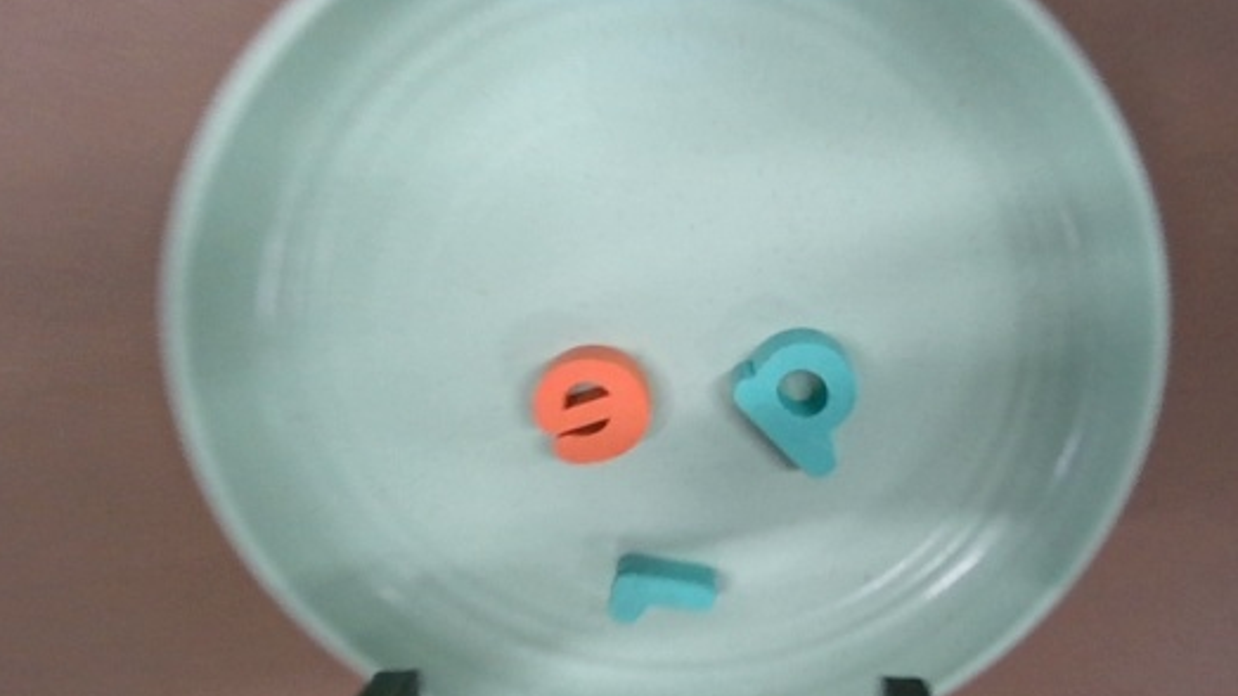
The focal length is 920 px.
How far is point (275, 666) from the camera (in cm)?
24.5
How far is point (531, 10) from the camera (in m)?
0.170
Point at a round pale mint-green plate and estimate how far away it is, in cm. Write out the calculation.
Pixel: (673, 110)
Endpoints: (164, 310), (1165, 310)
Apparent size = 1165 - 164 = 1001 px
True size: about 19.2 cm
Distance from the camera = focal length * true size / apparent size = 920 * 19.2 / 1001 = 17.6 cm
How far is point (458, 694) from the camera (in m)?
0.223
